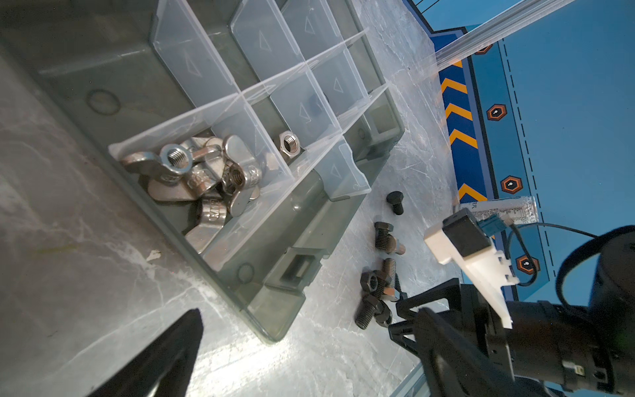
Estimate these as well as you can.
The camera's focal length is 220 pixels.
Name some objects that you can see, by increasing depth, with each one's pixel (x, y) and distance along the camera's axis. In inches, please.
- clear plastic organizer box: [301, 82]; 7.5 in
- silver hex nut: [288, 144]; 8.6 in
- black bolt: [366, 313]; 10.2 in
- black hex nut: [368, 280]; 10.7 in
- black bolt: [383, 229]; 12.1 in
- black bolt: [395, 198]; 13.4 in

